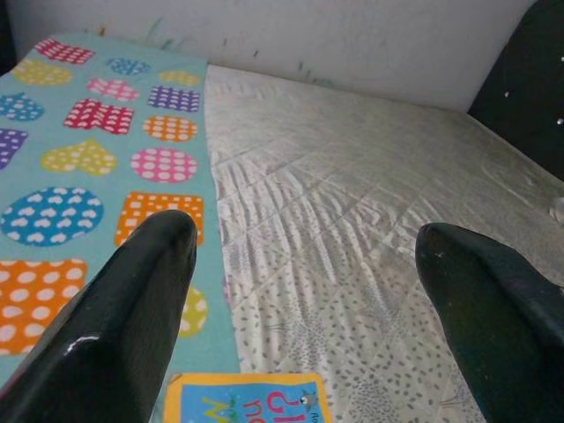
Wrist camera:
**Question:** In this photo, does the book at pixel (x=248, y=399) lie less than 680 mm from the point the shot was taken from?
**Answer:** yes

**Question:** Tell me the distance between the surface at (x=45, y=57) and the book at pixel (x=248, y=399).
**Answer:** about 967 mm

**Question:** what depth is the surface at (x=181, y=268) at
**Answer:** about 91 mm

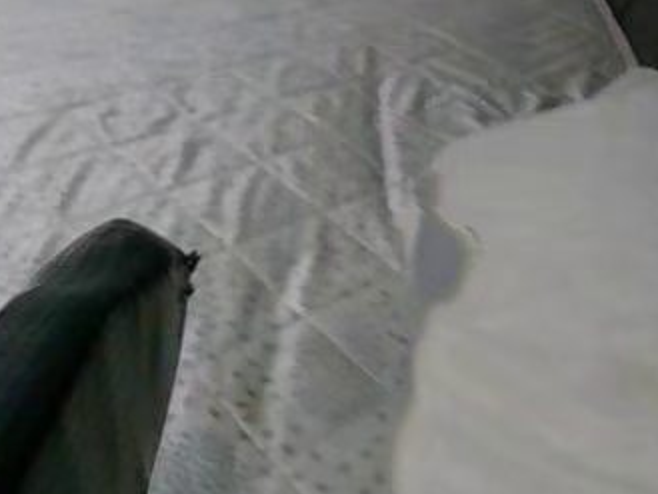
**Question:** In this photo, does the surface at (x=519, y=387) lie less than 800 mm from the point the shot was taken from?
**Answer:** yes

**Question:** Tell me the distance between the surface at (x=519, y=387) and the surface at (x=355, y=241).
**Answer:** about 312 mm

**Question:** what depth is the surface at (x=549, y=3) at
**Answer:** about 1084 mm

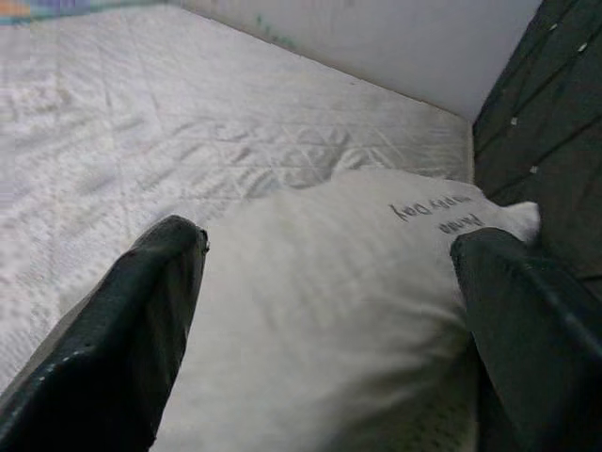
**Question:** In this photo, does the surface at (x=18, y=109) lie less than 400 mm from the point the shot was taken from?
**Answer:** no

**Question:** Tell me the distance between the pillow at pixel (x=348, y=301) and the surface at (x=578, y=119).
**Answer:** about 456 mm

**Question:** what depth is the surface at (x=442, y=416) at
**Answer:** about 430 mm

